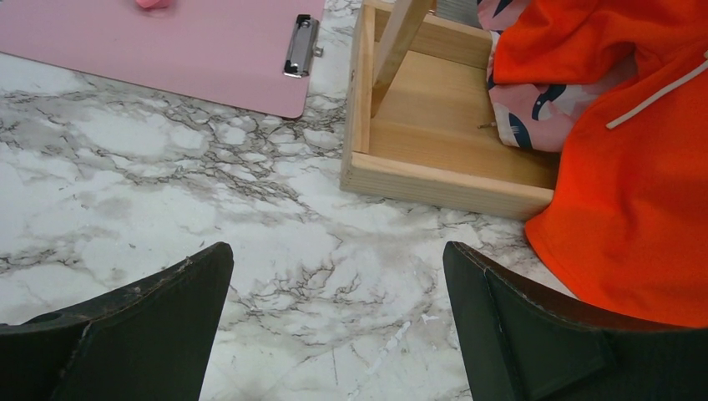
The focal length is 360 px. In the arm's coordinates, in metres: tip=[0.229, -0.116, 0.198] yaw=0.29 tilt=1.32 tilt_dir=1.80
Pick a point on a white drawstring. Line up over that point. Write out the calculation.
White drawstring: pixel (670, 88)
Where the gripper would land: (295, 317)
Error right in the image ≈ 0.329 m
Error up in the image ≈ 0.201 m
Image right, in the arm's axes = (cos(yaw), sin(yaw)) = (cos(0.29), sin(0.29)) = (0.958, 0.286)
Image up, in the arm's axes = (-sin(yaw), cos(yaw)) = (-0.286, 0.958)
Move = error right · image right + error up · image up = 0.329 · (0.958, 0.286) + 0.201 · (-0.286, 0.958) = (0.258, 0.287) m
Goal = tip + move = (0.229, -0.116) + (0.258, 0.287) = (0.487, 0.171) m
Distance to move = √(0.258² + 0.287²) = 0.386 m
Lined up before moving (within 0.02 m)? 0.386 ≥ 0.02, so no
